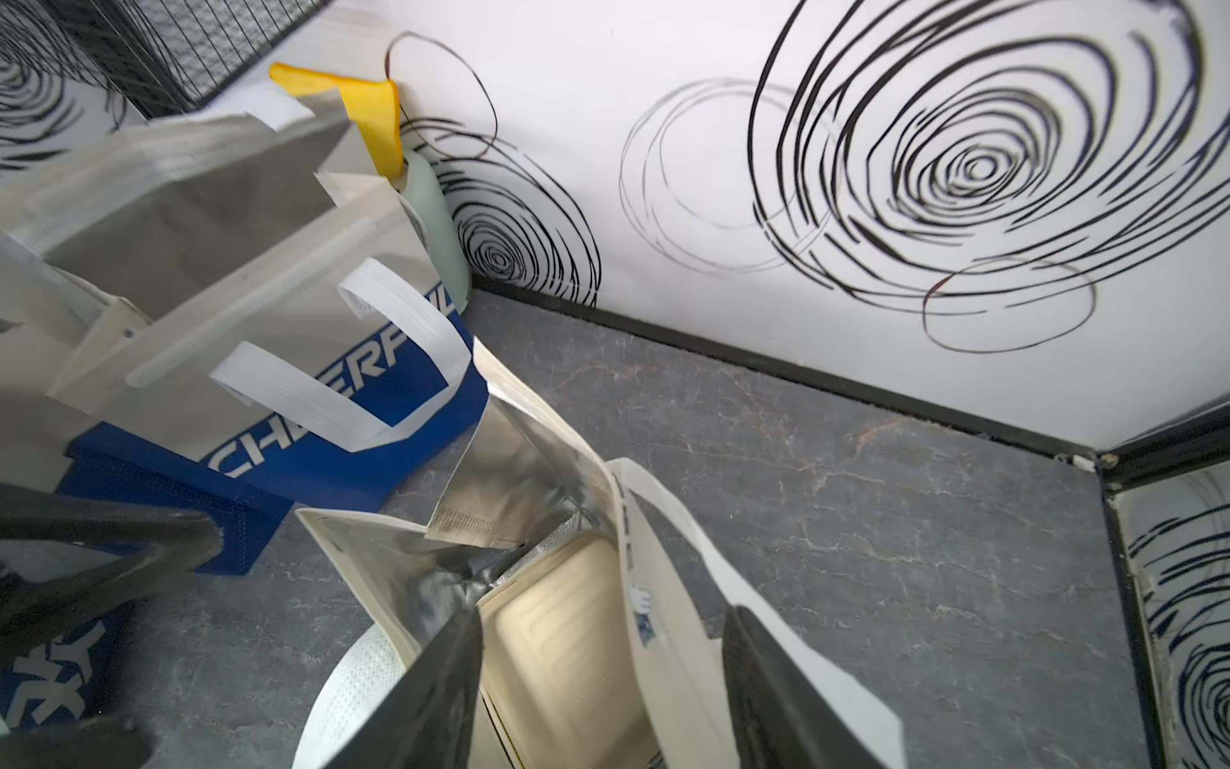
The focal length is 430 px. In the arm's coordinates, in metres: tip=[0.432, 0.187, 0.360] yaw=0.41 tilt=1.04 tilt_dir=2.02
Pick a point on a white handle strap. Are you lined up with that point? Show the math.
White handle strap: pixel (262, 380)
Going straight down, the gripper lands at: (627, 668)
Offset right in the picture ≈ -0.207 m
Offset up in the picture ≈ 0.127 m
Picture right, in the arm's axes = (cos(yaw), sin(yaw)) = (cos(0.41), sin(0.41)) = (0.917, 0.399)
Picture up, in the arm's axes = (-sin(yaw), cos(yaw)) = (-0.399, 0.917)
Move = offset right × picture right + offset up × picture up = -0.207 × (0.917, 0.399) + 0.127 × (-0.399, 0.917) = (-0.240, 0.034) m
New position = tip + move = (0.432, 0.187) + (-0.240, 0.034) = (0.192, 0.221) m
Distance to move = √((-0.240)² + 0.034²) = 0.242 m
Lined up (within 0.02 m)? 0.242 ≥ 0.02, so no
